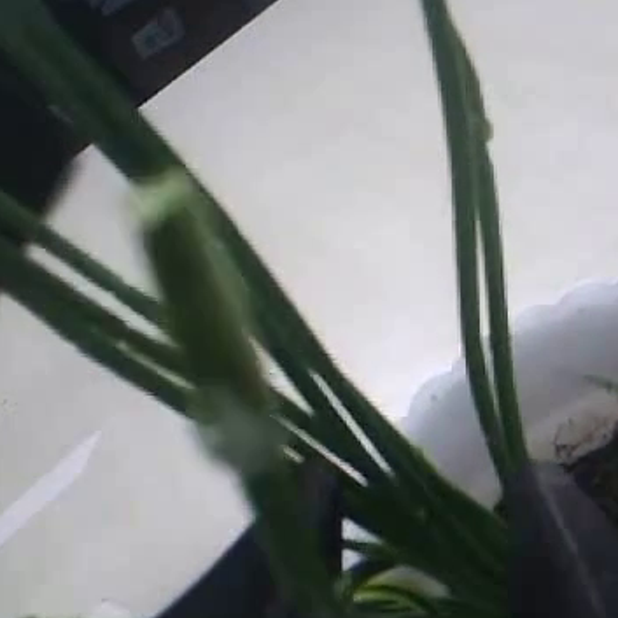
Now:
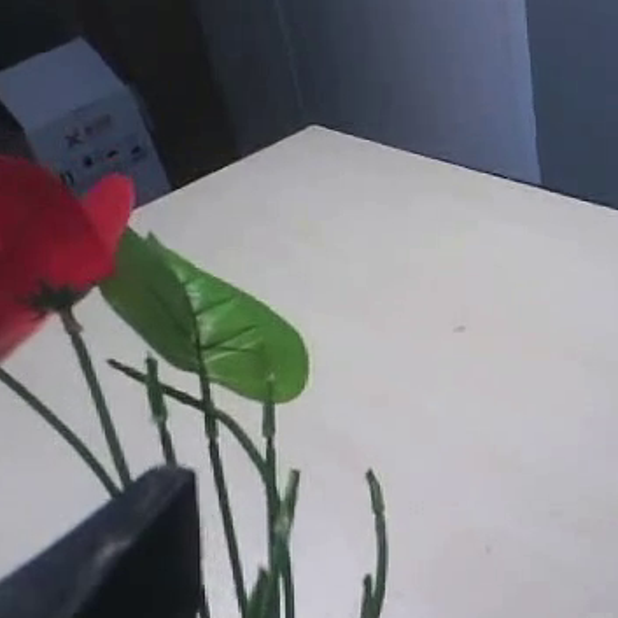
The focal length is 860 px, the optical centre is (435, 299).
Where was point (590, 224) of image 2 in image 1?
out of view
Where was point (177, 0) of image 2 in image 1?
out of view
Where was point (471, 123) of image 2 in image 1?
out of view
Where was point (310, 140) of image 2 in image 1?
out of view
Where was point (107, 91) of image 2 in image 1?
out of view
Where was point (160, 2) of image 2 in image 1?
out of view
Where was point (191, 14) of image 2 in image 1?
out of view
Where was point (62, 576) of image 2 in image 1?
on the gripper
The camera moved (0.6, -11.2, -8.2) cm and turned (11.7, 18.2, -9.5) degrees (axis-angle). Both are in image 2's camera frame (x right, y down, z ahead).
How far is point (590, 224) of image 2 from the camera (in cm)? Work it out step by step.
Match in image 1: out of view, so can't triangulate
Depth ≈ 68.0 cm
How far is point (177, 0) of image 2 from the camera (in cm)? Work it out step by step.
Match in image 1: out of view, so can't triangulate
Depth ≈ 172.8 cm
